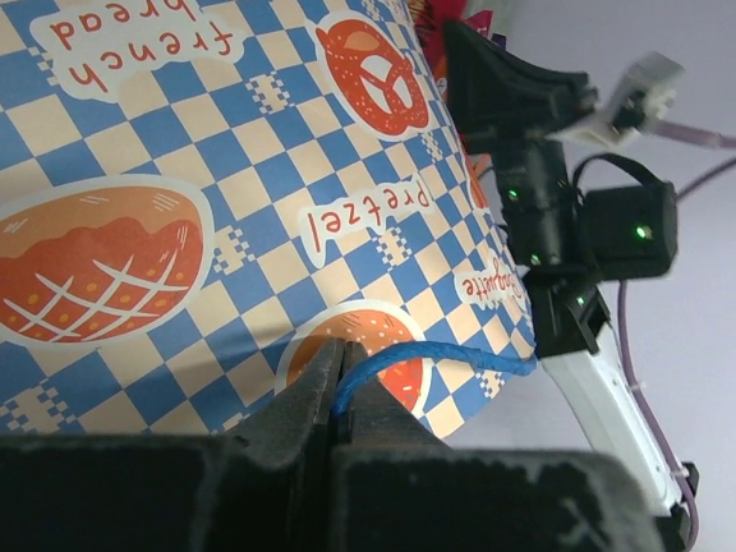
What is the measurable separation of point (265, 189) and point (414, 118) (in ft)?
0.264

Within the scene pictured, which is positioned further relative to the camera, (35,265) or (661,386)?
(661,386)

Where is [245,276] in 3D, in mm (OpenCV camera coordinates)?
(-38, 0, 156)

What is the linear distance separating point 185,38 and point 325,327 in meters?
0.106

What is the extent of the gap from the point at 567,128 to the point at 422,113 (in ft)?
0.614

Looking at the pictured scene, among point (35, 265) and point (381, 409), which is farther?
point (35, 265)

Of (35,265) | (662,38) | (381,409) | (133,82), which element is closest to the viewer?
(381,409)

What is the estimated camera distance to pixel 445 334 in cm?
19.2

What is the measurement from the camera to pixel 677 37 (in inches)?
29.08

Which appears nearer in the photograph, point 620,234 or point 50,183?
point 50,183

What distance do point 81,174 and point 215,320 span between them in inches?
2.18

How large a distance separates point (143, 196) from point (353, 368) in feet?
0.272

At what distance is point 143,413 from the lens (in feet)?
0.447

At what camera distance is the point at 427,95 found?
0.224m

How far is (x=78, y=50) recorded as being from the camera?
0.149 metres

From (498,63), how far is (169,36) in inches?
11.22

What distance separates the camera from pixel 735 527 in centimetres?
73.5

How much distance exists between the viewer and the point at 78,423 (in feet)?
0.423

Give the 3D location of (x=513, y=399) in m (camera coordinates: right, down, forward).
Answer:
(0.267, 0.227, 0.913)

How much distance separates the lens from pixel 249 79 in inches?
6.78

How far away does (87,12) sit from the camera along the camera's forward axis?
0.501 feet

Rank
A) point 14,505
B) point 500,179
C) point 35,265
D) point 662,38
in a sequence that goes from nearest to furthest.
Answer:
point 14,505 → point 35,265 → point 500,179 → point 662,38

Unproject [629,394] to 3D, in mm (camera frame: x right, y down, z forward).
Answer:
(236, 107, 447)
